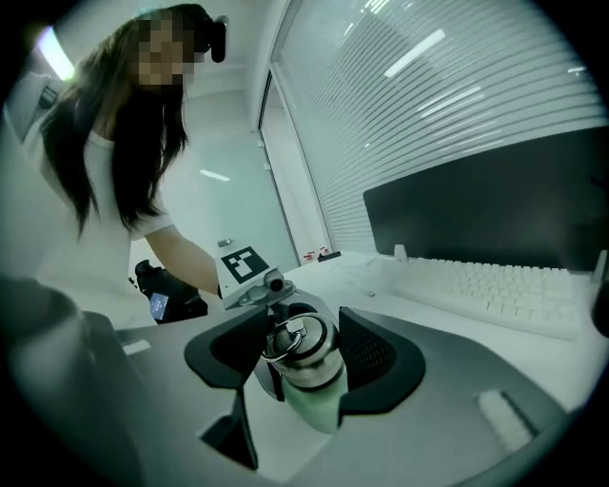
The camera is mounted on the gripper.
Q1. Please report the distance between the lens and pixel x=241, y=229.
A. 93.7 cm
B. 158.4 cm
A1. B.

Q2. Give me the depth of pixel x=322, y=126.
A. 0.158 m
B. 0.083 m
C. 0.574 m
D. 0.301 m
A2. C.

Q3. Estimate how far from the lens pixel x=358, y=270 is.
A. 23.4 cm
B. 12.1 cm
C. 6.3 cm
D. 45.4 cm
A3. D.

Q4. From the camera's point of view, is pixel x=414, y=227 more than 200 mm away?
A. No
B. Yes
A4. B.

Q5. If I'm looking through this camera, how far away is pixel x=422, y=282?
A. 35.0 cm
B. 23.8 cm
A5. B.

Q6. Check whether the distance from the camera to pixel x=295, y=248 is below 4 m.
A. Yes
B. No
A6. A.

